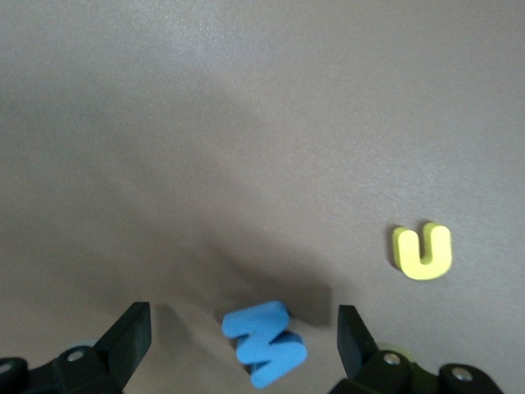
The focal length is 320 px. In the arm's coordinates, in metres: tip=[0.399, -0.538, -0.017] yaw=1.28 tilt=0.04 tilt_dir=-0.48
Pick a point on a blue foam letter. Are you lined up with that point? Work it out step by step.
Blue foam letter: at (272, 352)
Where the gripper would land: (245, 320)
Offset right in the picture: about 0.014 m
Offset up in the picture: about -0.008 m
Picture right, in the arm's axes = (cos(yaw), sin(yaw)) = (cos(1.28), sin(1.28)) = (0.287, 0.958)
Picture up, in the arm's axes = (-sin(yaw), cos(yaw)) = (-0.958, 0.287)
Move = offset right * picture right + offset up * picture up = 0.014 * (0.287, 0.958) + (-0.008) * (-0.958, 0.287) = (0.012, 0.011) m
Goal = tip + move = (0.399, -0.538) + (0.012, 0.011) = (0.411, -0.527) m
Distance to move = sqrt(0.012^2 + 0.011^2) = 0.016 m
Lined up (within 0.02 m)? 0.016 < 0.02, so yes
